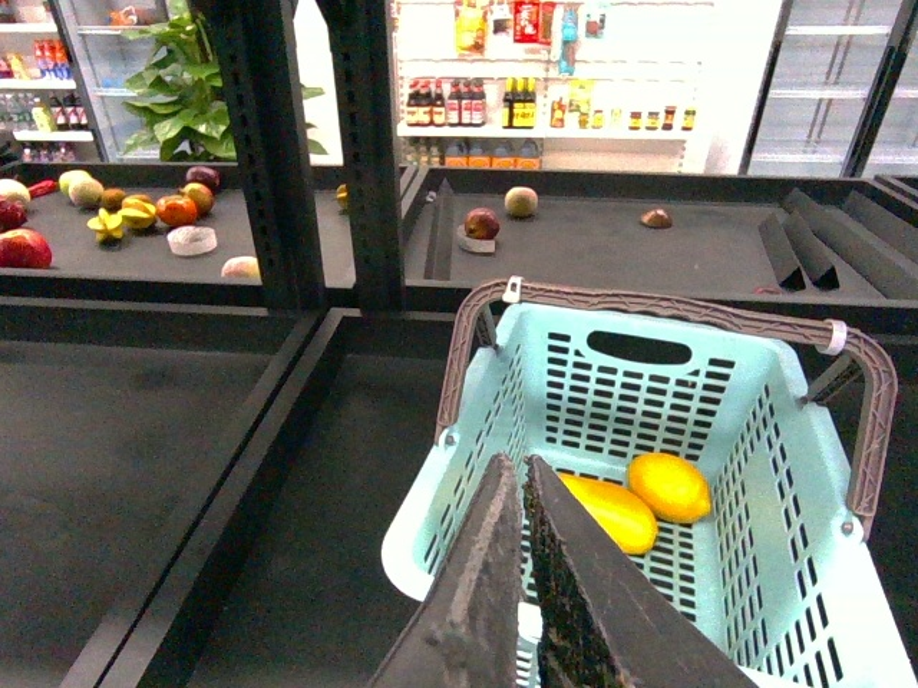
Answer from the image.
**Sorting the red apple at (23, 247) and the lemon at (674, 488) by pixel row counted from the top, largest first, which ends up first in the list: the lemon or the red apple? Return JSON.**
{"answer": "the lemon"}

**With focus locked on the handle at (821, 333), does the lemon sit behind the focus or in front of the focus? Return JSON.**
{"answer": "behind the focus"}

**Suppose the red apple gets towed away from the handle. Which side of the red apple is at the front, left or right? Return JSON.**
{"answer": "left"}

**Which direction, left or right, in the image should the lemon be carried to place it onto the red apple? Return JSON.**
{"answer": "left"}

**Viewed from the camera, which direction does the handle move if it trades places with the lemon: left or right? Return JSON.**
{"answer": "left"}

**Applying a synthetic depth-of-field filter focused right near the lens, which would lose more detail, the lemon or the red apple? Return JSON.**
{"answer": "the red apple"}

